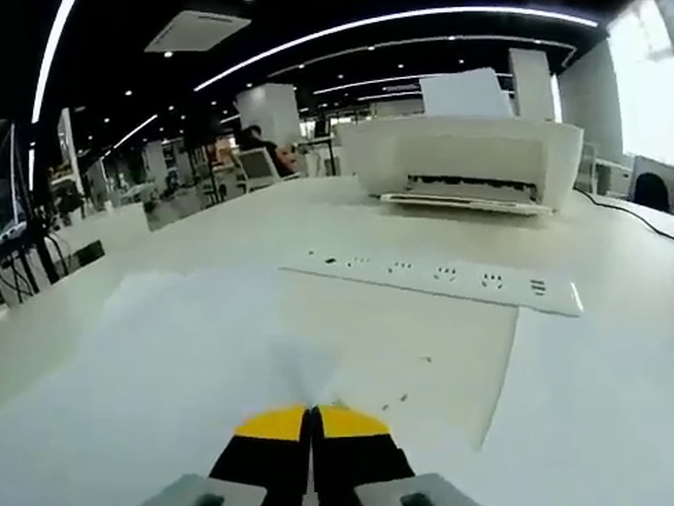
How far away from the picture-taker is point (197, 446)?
104 millimetres

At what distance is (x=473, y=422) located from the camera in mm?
105

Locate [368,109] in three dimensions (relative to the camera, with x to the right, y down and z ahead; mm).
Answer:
(695, -2937, 5418)

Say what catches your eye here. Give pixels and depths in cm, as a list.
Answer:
- white printer (467, 159): 44.2 cm
- power strip (440, 279): 23.2 cm

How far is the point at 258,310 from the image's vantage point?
21.9 centimetres

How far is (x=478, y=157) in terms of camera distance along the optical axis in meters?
0.429

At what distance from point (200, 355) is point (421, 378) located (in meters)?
0.140

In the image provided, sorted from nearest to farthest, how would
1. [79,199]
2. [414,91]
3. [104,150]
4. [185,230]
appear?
[185,230] < [79,199] < [104,150] < [414,91]

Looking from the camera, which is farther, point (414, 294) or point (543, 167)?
point (543, 167)

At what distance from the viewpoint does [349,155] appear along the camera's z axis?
522mm

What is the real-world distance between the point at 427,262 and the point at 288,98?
19.873ft

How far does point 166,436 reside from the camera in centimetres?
10.7

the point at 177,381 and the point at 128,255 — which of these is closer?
the point at 177,381

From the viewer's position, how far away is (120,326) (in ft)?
0.694

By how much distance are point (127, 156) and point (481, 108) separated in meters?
5.789

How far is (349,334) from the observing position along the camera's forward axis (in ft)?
0.592

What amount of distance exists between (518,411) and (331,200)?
0.513 metres

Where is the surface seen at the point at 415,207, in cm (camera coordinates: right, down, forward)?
(12.6, -7.4, 45.1)
